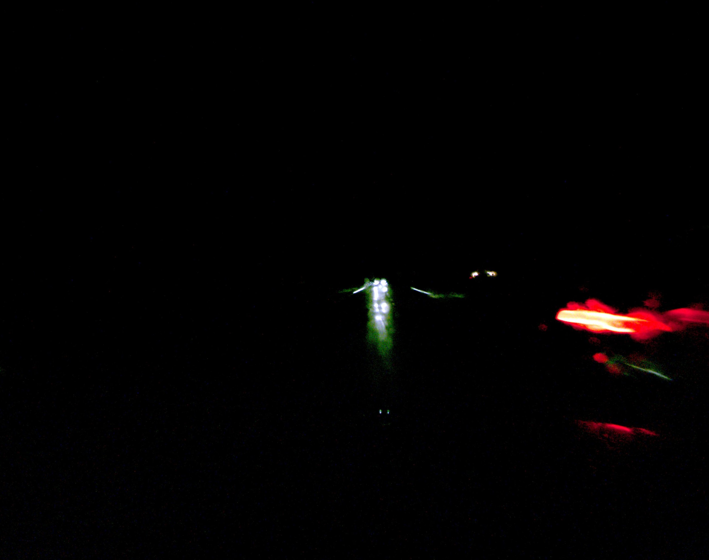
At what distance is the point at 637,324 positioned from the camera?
2.65 m

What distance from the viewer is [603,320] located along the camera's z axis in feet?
9.36

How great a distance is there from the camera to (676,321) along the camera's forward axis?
8.50ft

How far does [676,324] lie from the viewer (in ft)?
8.58

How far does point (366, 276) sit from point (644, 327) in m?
71.3

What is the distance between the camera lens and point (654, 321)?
2.56 metres

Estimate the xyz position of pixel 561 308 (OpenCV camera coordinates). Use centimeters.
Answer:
(277, 34, 335)

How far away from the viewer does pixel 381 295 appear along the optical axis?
2521cm

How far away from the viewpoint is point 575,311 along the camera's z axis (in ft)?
10.1

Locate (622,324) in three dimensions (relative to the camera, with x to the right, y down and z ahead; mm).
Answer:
(2929, 454, 2733)

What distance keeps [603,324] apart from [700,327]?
2.36 ft

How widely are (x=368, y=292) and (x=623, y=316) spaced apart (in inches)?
1037

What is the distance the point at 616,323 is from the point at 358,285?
148 feet

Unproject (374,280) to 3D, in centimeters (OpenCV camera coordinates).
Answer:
(563, -71, 7715)

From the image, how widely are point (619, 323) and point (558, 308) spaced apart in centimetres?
70

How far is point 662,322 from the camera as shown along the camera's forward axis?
2.57m

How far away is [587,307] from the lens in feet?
10.3

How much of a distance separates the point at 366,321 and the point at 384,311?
3.26 meters
